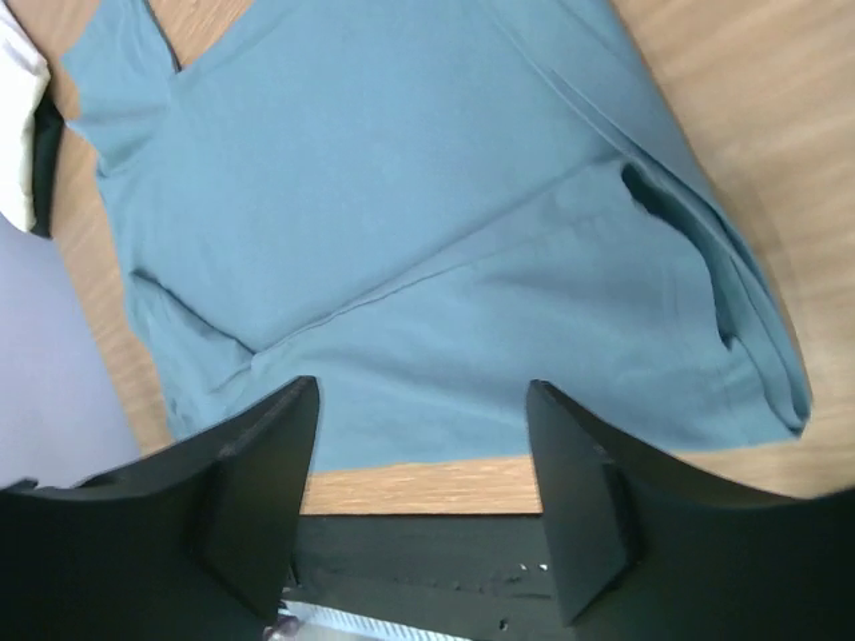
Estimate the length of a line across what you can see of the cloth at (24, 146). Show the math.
Real span ≈ 25.9 cm
Edge pixels: (24, 32), (24, 230)
Span in the image = 230 − 32 = 198 px
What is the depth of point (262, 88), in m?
0.391
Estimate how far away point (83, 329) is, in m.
0.814
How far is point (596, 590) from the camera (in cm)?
7.7
